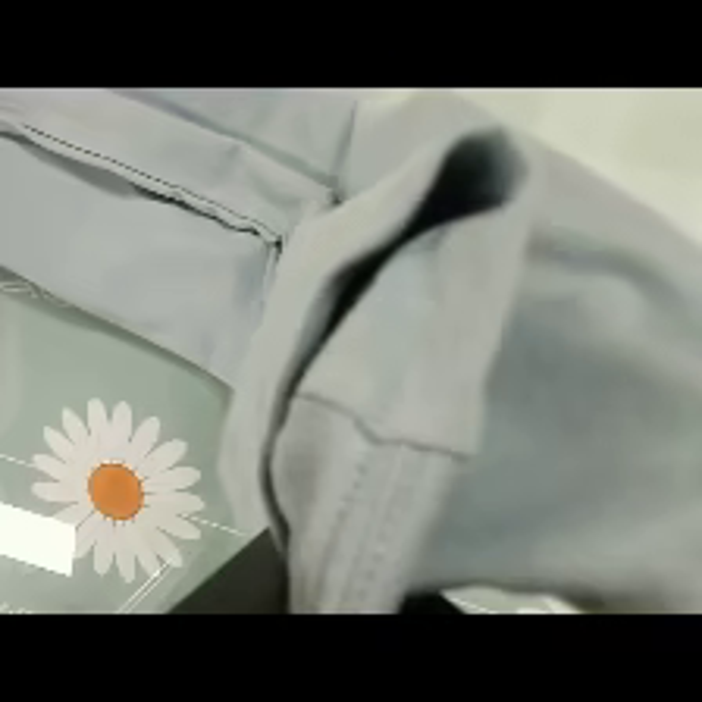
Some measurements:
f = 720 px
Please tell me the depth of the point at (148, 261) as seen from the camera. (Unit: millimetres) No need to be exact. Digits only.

442

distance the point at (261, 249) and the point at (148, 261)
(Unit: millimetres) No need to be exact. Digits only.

72

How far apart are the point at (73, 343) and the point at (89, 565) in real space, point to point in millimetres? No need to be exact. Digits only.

157

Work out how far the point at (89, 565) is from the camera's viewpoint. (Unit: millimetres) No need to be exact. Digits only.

502

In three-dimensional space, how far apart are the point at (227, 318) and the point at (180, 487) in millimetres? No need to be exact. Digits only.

120

